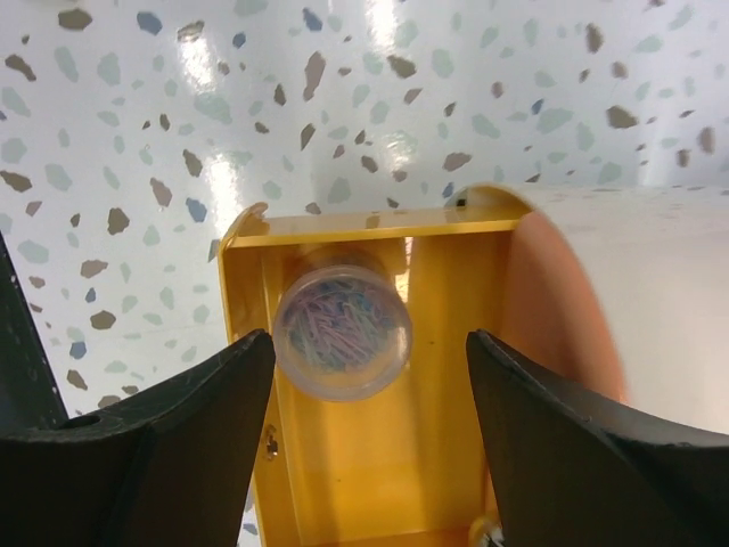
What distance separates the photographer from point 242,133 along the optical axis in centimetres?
30.6

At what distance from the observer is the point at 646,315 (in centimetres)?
12.1

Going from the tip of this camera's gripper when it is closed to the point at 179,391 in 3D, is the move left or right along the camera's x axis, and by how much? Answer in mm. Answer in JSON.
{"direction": "left", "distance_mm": 38}

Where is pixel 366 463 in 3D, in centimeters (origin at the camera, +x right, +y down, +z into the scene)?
(-0.4, 11.0, 27.0)

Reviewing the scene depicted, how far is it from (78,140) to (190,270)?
0.113 m

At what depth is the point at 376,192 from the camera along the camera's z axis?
0.323m

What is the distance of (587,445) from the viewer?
0.066m

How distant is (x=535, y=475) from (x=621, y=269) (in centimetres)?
7.3

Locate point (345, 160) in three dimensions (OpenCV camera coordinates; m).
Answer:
(-0.020, -0.085, 0.315)

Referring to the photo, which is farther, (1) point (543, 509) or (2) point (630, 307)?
(2) point (630, 307)

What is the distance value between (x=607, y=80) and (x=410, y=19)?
0.145m

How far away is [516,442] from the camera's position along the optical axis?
3.87 inches

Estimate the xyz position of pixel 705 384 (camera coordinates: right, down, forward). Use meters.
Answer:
(0.085, 0.027, 0.113)

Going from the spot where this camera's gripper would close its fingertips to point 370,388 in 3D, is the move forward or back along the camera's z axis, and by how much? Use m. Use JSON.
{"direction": "forward", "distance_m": 0.044}

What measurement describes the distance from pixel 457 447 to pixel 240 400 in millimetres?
196

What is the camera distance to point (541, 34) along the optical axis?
0.301m

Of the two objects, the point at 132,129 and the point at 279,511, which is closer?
the point at 279,511

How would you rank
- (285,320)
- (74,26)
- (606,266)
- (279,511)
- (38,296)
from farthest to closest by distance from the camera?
(38,296), (74,26), (279,511), (285,320), (606,266)

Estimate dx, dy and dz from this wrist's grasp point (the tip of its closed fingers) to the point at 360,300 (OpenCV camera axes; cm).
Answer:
(-0.4, -1.0, 3.5)

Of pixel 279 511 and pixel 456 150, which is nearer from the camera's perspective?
pixel 279 511

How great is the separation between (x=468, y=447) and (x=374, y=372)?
11.5cm

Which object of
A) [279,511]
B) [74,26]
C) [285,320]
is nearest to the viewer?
[285,320]

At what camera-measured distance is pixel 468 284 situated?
239 millimetres

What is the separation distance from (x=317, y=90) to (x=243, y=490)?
0.262 m

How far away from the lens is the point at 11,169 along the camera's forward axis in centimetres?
30.1

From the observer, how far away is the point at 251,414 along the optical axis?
0.120 m

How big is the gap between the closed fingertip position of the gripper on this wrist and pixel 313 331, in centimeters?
4.4
